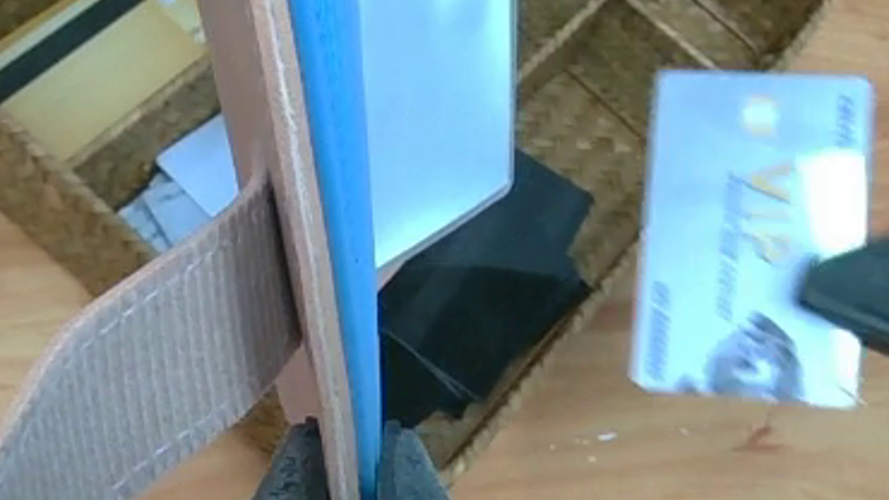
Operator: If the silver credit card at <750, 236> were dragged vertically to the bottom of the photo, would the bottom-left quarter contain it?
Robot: no
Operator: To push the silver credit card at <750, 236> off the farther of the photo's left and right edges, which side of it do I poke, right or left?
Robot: right
